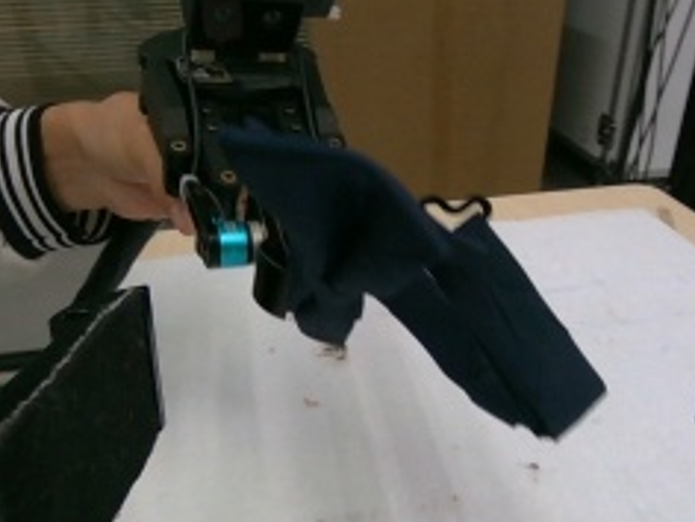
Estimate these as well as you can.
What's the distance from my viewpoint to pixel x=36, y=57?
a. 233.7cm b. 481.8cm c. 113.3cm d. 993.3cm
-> a. 233.7cm
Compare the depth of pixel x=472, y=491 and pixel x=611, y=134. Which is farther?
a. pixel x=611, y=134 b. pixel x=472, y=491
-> a. pixel x=611, y=134
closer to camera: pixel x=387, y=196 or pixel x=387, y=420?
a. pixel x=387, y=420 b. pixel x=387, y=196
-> b. pixel x=387, y=196
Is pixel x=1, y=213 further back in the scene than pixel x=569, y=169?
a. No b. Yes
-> a. No
